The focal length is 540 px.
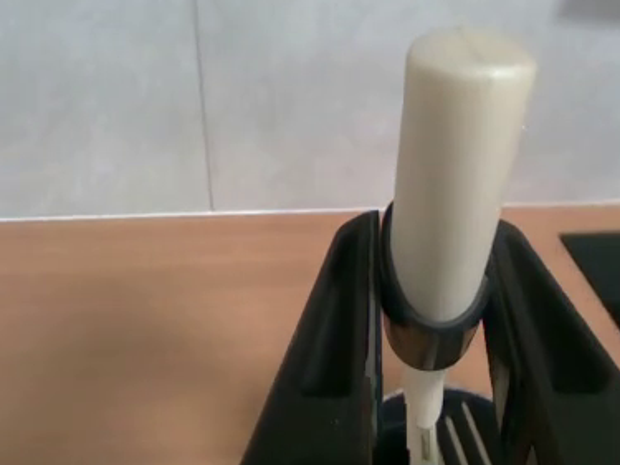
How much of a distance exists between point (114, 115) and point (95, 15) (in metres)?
0.11

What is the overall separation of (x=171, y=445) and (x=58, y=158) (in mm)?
375

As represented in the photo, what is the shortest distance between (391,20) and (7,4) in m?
0.38

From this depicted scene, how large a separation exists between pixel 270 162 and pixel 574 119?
438 millimetres

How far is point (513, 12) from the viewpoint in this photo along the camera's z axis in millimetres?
614

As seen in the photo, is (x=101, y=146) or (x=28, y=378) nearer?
(x=28, y=378)

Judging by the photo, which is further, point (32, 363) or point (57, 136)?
point (57, 136)

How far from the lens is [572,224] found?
0.81 metres

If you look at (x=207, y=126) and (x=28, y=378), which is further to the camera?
(x=207, y=126)

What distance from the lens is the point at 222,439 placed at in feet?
1.65

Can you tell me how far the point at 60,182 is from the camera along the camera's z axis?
70.2cm

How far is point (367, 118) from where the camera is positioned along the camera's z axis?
0.69 metres

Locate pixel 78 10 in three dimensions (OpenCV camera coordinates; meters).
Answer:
(-0.223, -0.216, 0.566)

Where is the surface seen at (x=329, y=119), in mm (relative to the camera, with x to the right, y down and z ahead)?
(27, -142, 687)

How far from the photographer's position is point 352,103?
67.4 cm

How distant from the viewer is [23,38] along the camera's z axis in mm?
580

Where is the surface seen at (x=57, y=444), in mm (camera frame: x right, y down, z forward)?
(-218, 185, 488)

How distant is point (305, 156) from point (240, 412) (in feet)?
1.13

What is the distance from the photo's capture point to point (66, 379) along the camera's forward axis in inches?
20.97

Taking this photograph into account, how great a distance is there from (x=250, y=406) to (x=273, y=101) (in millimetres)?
352

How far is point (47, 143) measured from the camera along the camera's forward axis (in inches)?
26.12
